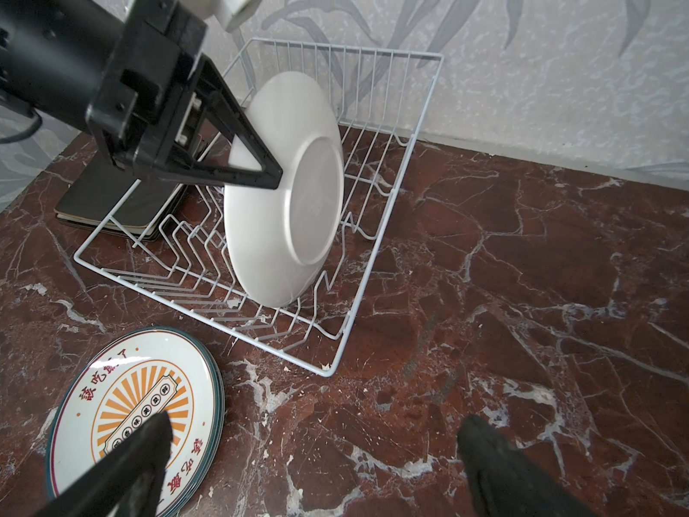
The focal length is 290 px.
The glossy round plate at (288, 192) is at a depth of 22.0cm.
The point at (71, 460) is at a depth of 29.3cm.
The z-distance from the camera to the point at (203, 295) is 40.4cm.
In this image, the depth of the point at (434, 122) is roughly 54.8cm.
